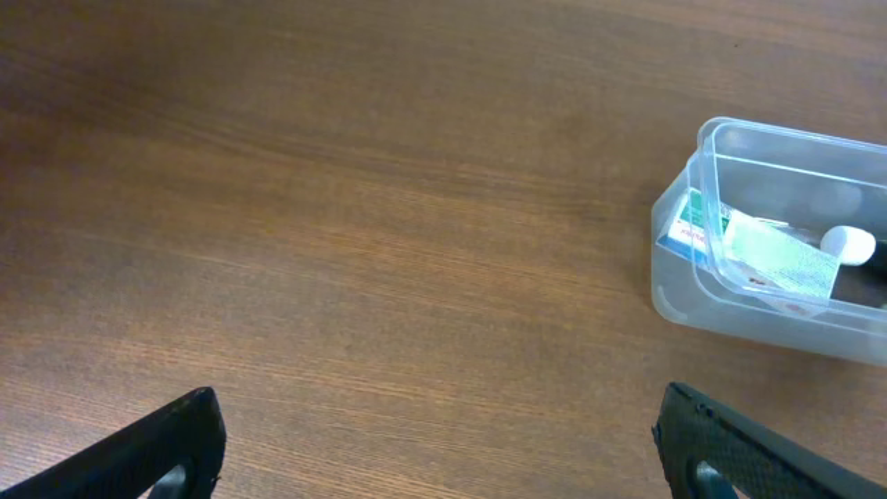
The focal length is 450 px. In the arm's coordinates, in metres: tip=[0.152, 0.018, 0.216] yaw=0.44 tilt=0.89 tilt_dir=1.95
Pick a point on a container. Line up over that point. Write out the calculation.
Container: at (801, 179)
Going straight down, the gripper lands at: (416, 443)
Error right in the image ≈ 0.291 m
Error up in the image ≈ 0.188 m
Image right, in the arm's axes = (cos(yaw), sin(yaw)) = (cos(0.44), sin(0.44)) = (0.905, 0.426)
Image up, in the arm's axes = (-sin(yaw), cos(yaw)) = (-0.426, 0.905)
Move = error right × image right + error up × image up = 0.291 × (0.905, 0.426) + 0.188 × (-0.426, 0.905) = (0.183, 0.294) m
New position = tip + move = (0.152, 0.018) + (0.183, 0.294) = (0.335, 0.312) m
Distance to move = √(0.183² + 0.294²) = 0.346 m
Lined up before the move (within 0.02 m)? 0.346 ≥ 0.02, so no
